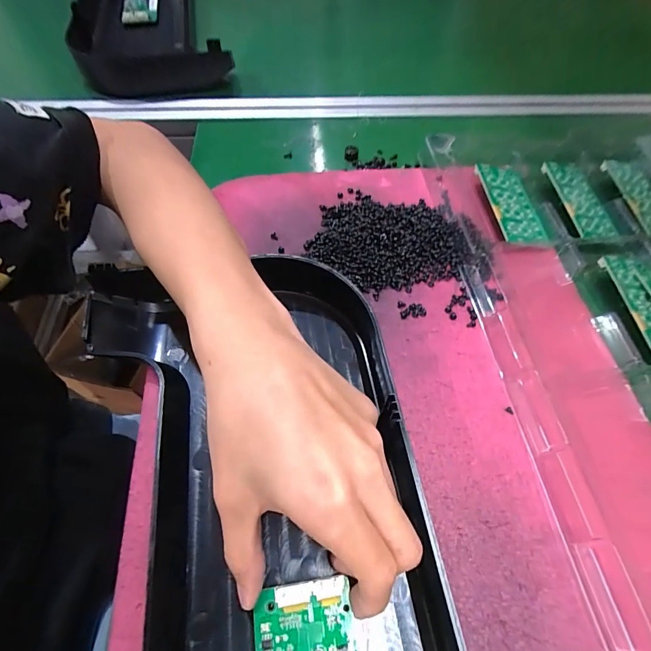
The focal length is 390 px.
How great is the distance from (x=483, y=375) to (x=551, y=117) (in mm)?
366

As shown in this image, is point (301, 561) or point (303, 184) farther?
point (303, 184)

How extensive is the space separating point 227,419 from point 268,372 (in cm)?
2.7

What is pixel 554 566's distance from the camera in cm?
21.6

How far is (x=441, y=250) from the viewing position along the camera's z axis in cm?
32.3

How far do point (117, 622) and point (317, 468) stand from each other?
0.143m

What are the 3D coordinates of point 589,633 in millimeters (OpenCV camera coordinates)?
(136, 159, 201)

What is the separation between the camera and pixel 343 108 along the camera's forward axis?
45.8 cm

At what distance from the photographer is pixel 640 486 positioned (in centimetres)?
24.1

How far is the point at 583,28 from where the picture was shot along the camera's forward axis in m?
0.962

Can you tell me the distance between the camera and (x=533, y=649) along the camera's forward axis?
19.8 centimetres

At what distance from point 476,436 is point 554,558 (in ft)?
0.245

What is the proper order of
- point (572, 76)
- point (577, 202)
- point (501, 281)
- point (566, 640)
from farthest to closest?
point (572, 76) → point (577, 202) → point (501, 281) → point (566, 640)

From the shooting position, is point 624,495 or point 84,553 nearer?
point 624,495

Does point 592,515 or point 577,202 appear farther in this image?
point 577,202

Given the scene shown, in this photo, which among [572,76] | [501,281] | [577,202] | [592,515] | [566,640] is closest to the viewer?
[566,640]

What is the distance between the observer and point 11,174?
0.751ft

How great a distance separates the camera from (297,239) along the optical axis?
337 millimetres

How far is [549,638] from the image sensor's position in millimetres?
200

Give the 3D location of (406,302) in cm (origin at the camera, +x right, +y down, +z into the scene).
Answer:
(6.3, -1.8, 30.4)

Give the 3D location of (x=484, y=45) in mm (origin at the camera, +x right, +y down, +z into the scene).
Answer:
(343, -605, 842)

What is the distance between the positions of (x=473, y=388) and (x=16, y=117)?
0.346m

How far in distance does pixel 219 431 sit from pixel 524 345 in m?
0.232
